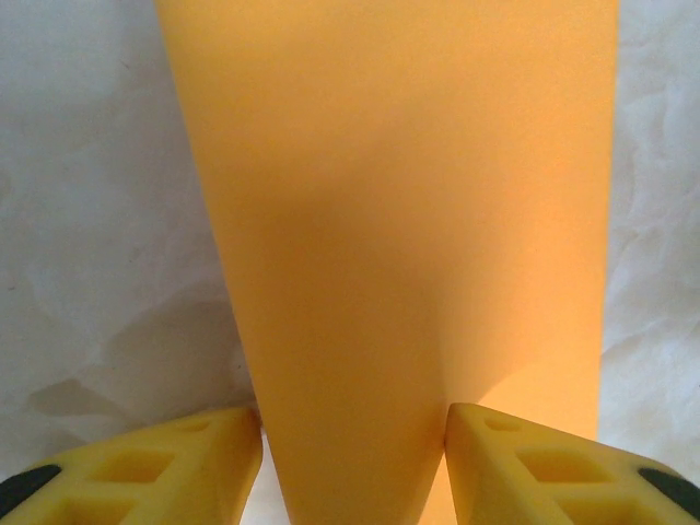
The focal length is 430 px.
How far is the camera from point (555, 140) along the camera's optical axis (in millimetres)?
91

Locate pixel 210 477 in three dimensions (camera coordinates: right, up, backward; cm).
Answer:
(-2.2, -3.5, -7.1)

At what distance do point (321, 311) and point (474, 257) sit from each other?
0.035 metres

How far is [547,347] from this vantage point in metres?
0.107

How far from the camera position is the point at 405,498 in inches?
4.09

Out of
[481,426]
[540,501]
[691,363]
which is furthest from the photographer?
[691,363]

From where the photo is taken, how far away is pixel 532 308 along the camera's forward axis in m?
0.102

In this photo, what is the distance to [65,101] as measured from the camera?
0.066 meters

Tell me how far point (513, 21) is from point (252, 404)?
0.092 meters

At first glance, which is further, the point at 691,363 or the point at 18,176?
the point at 691,363

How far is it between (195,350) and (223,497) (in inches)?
1.06

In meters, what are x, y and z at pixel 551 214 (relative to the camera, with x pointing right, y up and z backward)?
(0.047, 0.012, -0.097)

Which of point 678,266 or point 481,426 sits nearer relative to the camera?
point 481,426

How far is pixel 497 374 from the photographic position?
0.341 ft

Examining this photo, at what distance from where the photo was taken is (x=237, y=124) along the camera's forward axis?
71 mm

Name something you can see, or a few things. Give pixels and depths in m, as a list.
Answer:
- paper (394,197): 0.083 m

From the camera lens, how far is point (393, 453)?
0.099m

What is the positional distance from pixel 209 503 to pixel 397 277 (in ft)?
0.173
